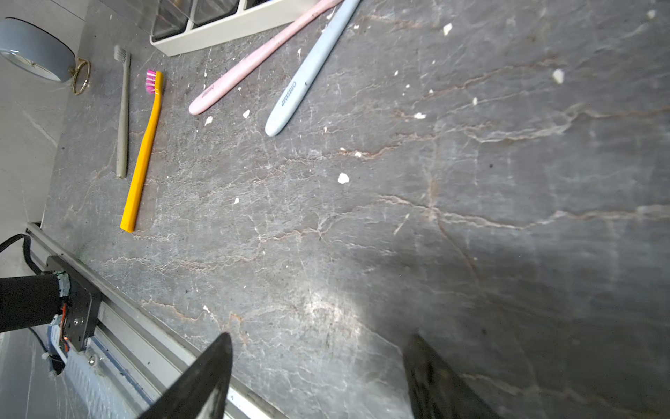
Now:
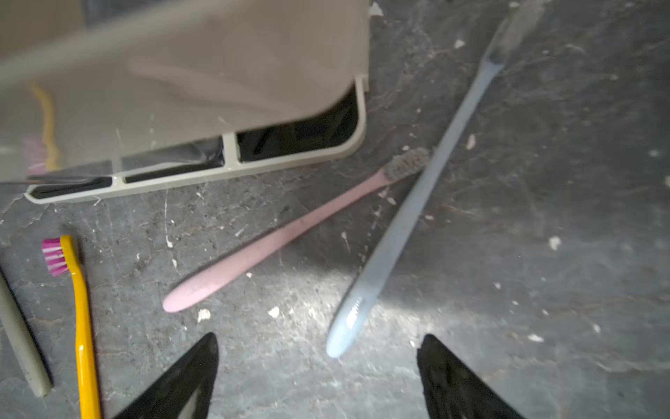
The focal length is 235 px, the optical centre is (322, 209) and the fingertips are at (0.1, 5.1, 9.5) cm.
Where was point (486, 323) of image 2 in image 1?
[382, 107]
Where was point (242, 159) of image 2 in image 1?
[246, 8]
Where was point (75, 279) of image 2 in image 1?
[156, 100]
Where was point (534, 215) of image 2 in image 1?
[434, 9]
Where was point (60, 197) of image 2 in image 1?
[163, 39]
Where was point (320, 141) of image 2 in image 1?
out of view
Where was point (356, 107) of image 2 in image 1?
out of view
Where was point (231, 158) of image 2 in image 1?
[240, 9]
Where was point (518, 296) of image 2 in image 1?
[410, 80]
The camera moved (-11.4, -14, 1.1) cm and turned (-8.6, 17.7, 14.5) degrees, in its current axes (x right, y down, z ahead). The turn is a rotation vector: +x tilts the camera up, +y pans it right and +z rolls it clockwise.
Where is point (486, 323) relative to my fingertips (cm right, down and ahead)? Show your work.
Same point in image 1: (382, 107)
Lens distortion: small
With the camera's turn undone = (382, 107) rotated by (8.6, -17.7, -14.5) degrees = (277, 60)
Parallax in y = 60 - 323 = -263 px
Pixels from centre = 60 - 209 = -149 px
Depth = (focal length × move down - pixels from centre × move ahead) / parallax = (235 × (-14) - (-149) × 1.1) / (-263) = (-3290 - (-163.9)) / (-263) = -3126.1 / (-263) = 11.9 cm
Right of the camera ≈ 8.3 cm
Down from the camera ≈ 5.4 cm
From the fingertips = (right, down, depth) - fingertips = (8.3, 5.4, 11.9) - (0.1, 5.1, 9.5) = (8.2, 0.3, 2.4) cm
Would the fingertips close on that exact spot? no
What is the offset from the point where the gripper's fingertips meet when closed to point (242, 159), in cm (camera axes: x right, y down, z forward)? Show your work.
Same point in image 1: (246, 8)
Lens distortion: small, but non-square pixels can throw off triangulation
Depth by eye ≈ 12.6 cm
Right of the camera ≈ -4.3 cm
Down from the camera ≈ -2.5 cm
From the fingertips = (right, down, depth) - fingertips = (-4.3, -2.5, 12.6) - (0.1, 5.1, 9.5) = (-4.4, -7.6, 3.1) cm
Would the fingertips close on that exact spot? no
